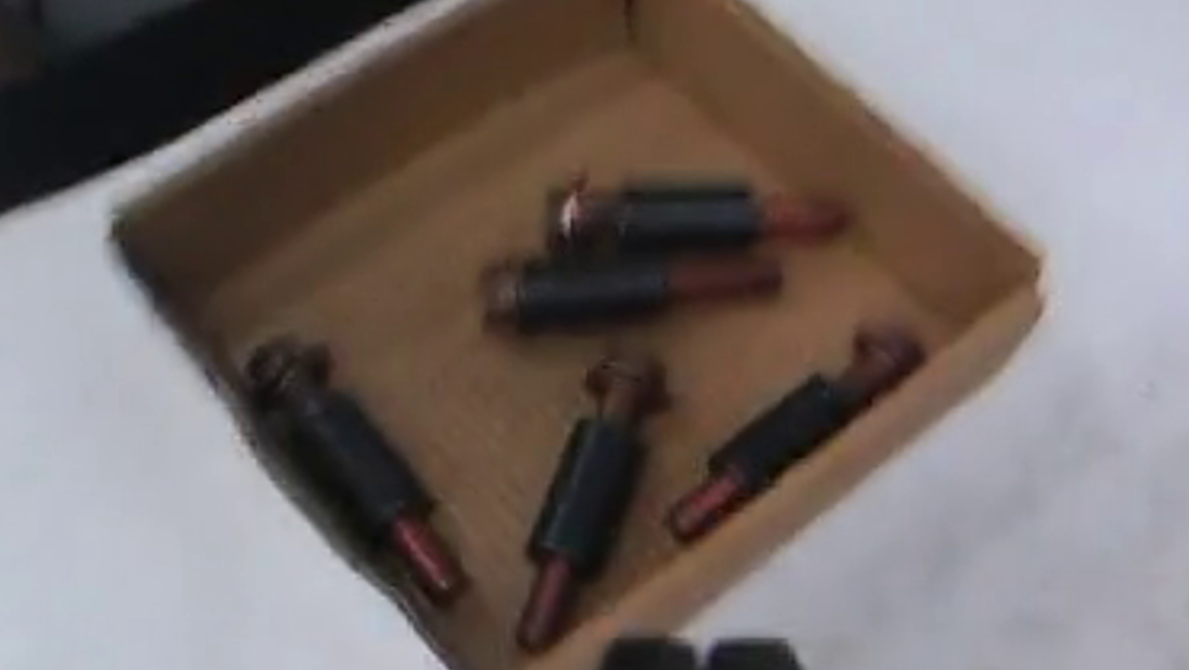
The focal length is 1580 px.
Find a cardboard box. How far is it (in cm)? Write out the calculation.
Location: (415, 190)
Edge pixels: (295, 505), (828, 73)
Size in pixels = √((828 − 295)² + (505 − 73)²) = 686 px
Actual size ≈ 15.7 cm
Depth = focal length × actual size ÷ size in pixels = 1580 × 15.7 ÷ 686 = 36.2 cm
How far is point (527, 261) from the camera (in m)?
0.378
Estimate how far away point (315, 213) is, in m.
0.393
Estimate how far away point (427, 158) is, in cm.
40.1
